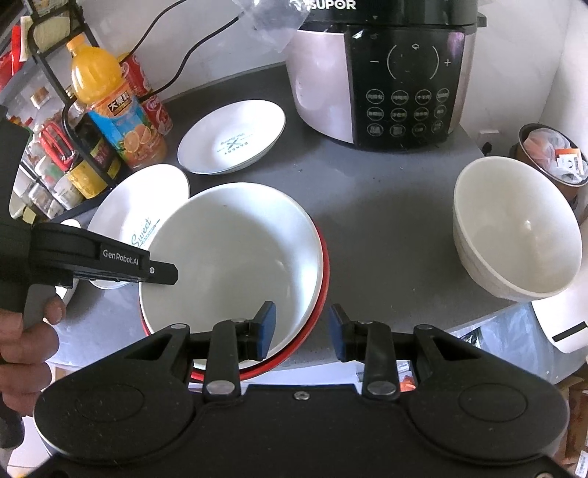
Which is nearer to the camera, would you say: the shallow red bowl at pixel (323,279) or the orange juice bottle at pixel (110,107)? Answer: The shallow red bowl
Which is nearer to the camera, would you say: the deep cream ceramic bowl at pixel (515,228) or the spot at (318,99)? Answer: The deep cream ceramic bowl at pixel (515,228)
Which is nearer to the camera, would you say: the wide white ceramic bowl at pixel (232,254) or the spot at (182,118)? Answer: The wide white ceramic bowl at pixel (232,254)
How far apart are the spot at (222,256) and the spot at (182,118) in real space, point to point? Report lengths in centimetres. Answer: 42.7 cm
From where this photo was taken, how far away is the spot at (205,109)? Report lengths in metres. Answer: 0.494 m
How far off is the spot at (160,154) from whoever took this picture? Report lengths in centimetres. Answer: 42.5 cm
